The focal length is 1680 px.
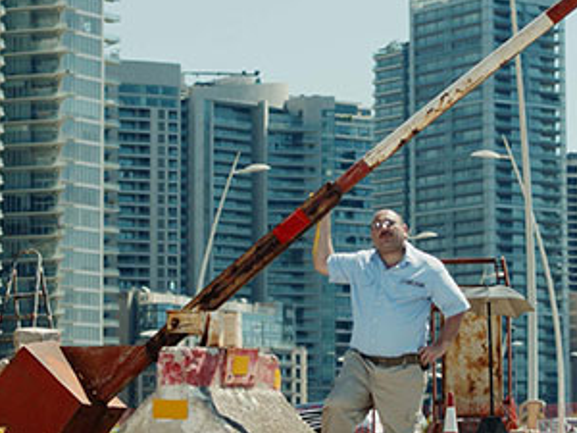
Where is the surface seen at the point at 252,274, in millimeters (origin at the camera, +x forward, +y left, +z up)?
(11736, 248, -404)

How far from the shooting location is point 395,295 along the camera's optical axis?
992 cm

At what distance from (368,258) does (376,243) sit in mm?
110

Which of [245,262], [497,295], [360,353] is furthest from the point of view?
[497,295]

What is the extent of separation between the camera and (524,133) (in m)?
35.3

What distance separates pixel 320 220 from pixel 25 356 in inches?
84.0

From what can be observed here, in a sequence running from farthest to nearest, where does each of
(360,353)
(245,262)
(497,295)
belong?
(497,295)
(245,262)
(360,353)

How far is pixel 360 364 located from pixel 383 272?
0.57 meters

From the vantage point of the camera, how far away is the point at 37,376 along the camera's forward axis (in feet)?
36.0

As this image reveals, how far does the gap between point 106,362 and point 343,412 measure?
2082mm

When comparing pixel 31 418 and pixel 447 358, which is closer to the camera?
pixel 31 418

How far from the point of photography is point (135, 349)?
11.3 meters

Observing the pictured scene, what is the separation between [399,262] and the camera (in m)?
9.97

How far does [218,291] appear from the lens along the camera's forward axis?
1156 centimetres

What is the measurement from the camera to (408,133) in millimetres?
11981

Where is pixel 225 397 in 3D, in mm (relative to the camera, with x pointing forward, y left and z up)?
(10672, 397, -1149)

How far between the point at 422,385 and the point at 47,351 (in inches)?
108

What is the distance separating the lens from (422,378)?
990 centimetres

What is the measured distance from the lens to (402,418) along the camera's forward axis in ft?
32.2

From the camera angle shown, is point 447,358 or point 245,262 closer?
point 245,262

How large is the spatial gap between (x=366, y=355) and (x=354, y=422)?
41cm

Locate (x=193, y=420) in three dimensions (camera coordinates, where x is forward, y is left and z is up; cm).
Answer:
(1042, 59, -126)
